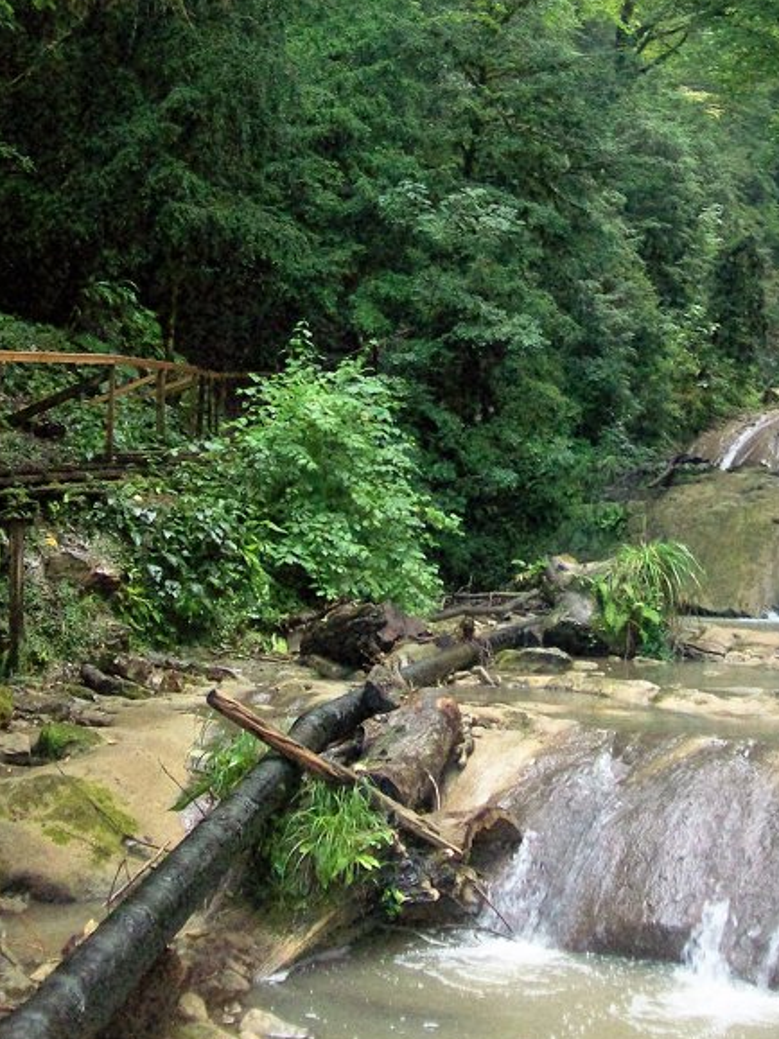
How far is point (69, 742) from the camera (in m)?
6.19
